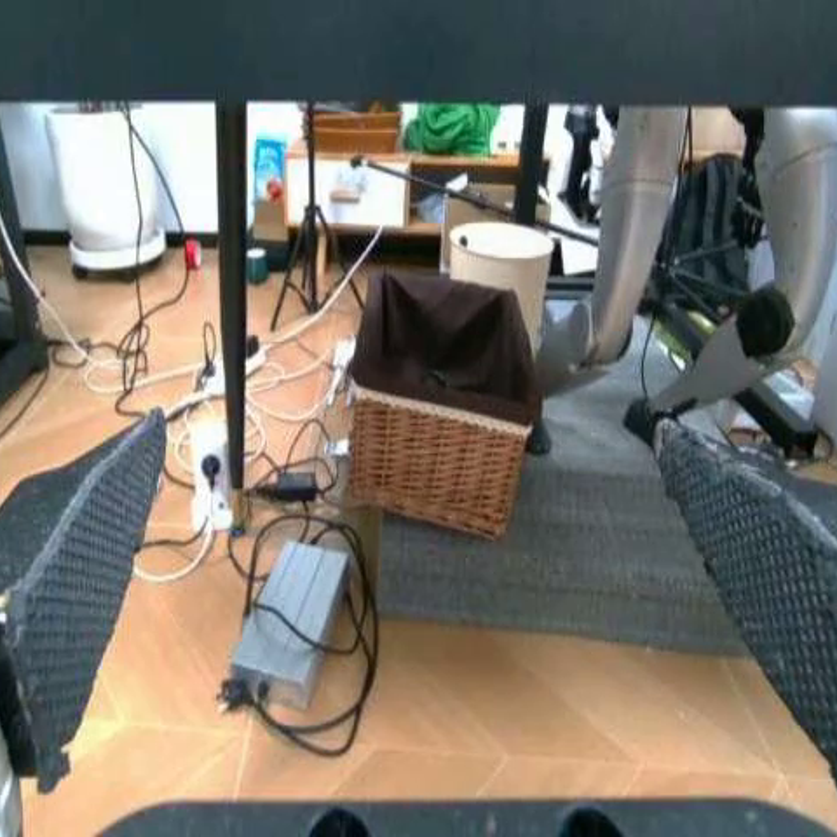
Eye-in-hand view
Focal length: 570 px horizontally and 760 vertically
- how long the wicker basket is? Round it.
- 29 cm
- Tell me the distance between the camera and the wicker basket. Round it.
- 96 cm
